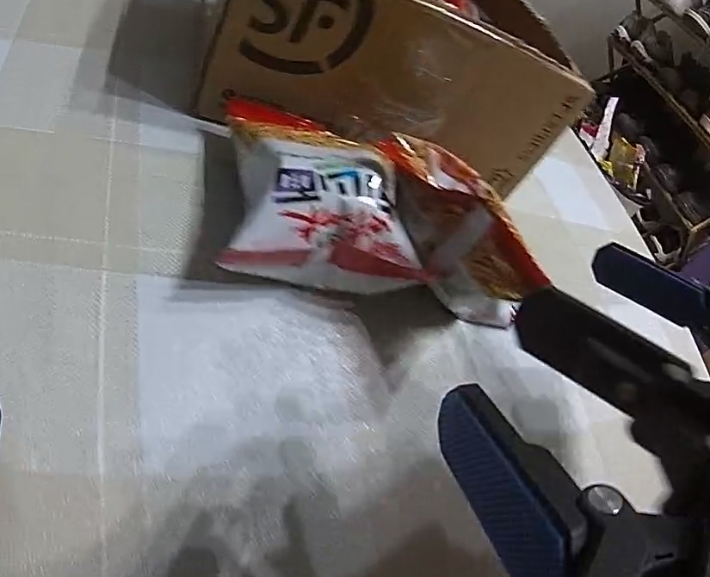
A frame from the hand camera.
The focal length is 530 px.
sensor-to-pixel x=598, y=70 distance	93.6 inches
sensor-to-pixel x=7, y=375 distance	6.1 inches
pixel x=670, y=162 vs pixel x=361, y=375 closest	Pixel x=361, y=375
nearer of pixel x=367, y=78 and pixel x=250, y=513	Pixel x=250, y=513
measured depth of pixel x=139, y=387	7.0 inches
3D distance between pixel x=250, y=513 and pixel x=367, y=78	8.4 inches
